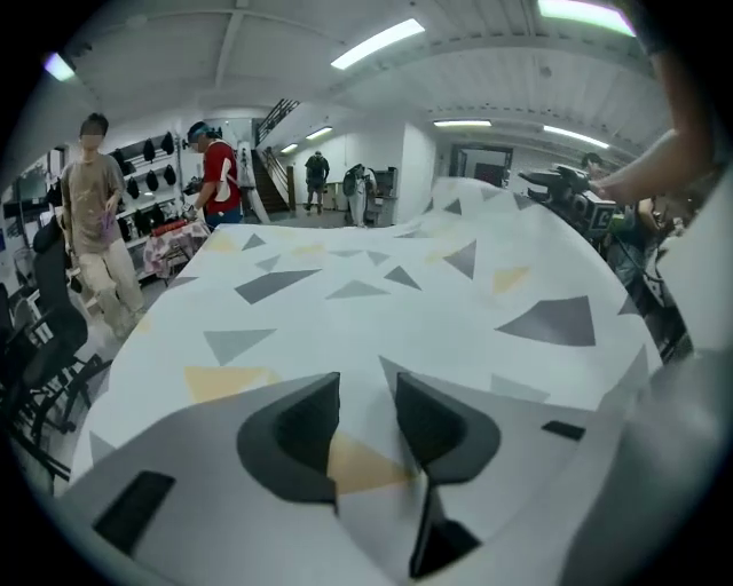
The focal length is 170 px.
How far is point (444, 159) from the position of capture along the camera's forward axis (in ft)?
14.02

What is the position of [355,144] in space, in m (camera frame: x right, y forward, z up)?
(-0.341, 3.662, 3.791)

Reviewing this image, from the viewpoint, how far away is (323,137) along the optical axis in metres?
4.19

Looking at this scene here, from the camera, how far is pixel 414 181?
12.007 ft

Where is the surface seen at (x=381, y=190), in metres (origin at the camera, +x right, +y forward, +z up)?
(0.303, 3.669, 2.345)

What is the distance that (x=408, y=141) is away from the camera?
2999mm

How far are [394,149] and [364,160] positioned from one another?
0.89 m

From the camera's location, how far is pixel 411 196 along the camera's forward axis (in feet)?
12.52

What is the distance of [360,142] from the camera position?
3560 millimetres

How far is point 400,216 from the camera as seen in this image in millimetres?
3857

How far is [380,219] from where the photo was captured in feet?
12.50

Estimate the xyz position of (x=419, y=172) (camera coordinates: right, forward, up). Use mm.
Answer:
(1246, 3658, 2930)

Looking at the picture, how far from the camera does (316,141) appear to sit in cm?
439.6

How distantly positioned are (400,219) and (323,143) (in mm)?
3580
